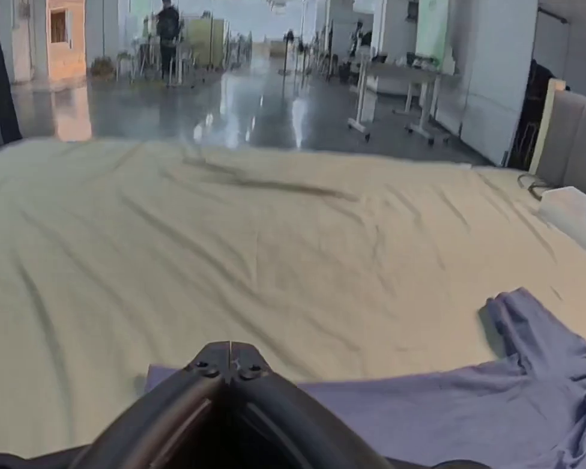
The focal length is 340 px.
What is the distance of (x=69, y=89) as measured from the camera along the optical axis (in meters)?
4.508

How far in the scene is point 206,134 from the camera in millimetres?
2853

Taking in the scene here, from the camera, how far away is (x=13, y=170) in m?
0.718

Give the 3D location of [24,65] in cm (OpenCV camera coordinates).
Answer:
(-551.6, -344.8, 494.8)

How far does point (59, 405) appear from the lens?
27.2 centimetres

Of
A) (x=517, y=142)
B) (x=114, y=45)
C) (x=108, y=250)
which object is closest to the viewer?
(x=108, y=250)

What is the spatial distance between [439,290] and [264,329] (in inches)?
11.76

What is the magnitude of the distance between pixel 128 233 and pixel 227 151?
0.503 m

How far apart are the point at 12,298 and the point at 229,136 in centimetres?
268.2

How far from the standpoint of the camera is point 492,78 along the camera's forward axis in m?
2.745

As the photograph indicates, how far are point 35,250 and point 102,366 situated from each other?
0.934ft

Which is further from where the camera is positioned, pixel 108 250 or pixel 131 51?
pixel 131 51

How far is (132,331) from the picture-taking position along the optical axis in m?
0.379

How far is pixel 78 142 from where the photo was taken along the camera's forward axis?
3.169ft

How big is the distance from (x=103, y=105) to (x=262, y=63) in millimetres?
3406

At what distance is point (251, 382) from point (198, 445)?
0.073 ft

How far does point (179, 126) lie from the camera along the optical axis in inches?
120.74

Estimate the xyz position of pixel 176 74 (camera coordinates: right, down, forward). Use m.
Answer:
(-1.917, -2.682, 5.057)

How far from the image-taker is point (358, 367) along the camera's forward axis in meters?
0.389

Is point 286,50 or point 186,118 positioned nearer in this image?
point 186,118

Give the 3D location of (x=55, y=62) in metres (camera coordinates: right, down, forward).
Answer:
(-4.997, -3.625, 5.406)

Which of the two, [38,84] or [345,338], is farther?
[38,84]

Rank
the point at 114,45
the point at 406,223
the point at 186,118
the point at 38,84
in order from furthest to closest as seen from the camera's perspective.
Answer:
the point at 114,45, the point at 38,84, the point at 186,118, the point at 406,223
